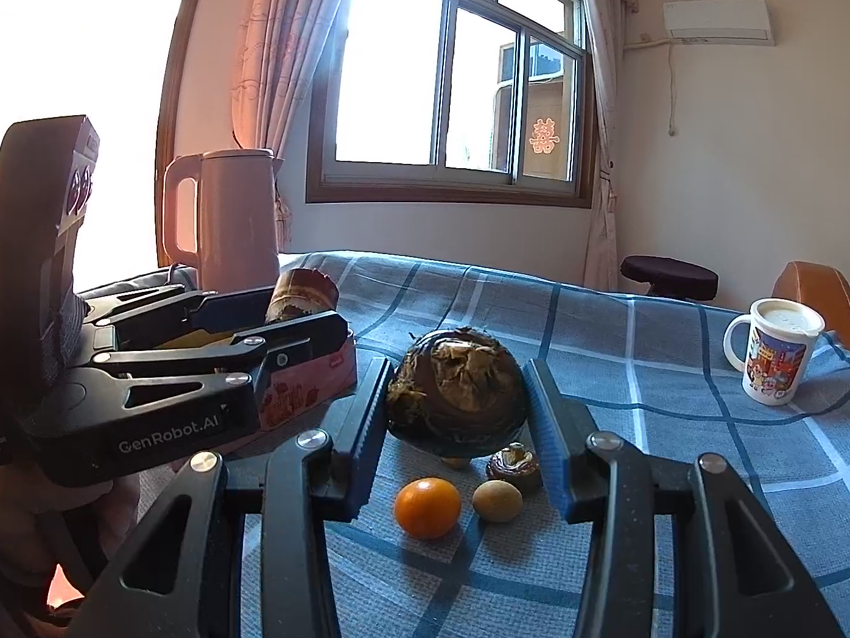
Query: With focus locked on the dark brown bulb, does the small brown husked fruit at pixel (515, 464) sit behind the focus or in front of the focus?
Result: Behind the focus.
Query: From the camera's view, the space between the yellow-green fruit at pixel (497, 501) and the cane segment lies on which side of the cane segment, left or right?
Result: Right.
Query: If a robot asked for the rightmost of the yellow-green fruit at pixel (497, 501) and the cane segment picked the yellow-green fruit at pixel (497, 501), did it make a mistake?
Result: No.
Query: Which of the dark brown bulb or the yellow-green fruit at pixel (497, 501) leaves more empty space between itself and the top of the image?
Result: The yellow-green fruit.
Query: If y grows downward from the top of the photo, does the dark brown bulb have a smaller y than the yellow-green fruit at pixel (497, 501)?
Result: Yes.
Query: If someone wrongly assumed the dark brown bulb and the small brown husked fruit at pixel (515, 464) were equally far from the camera, would they underestimate or overestimate how big the small brown husked fruit at pixel (515, 464) is compared with the dark brown bulb?
Result: Underestimate.
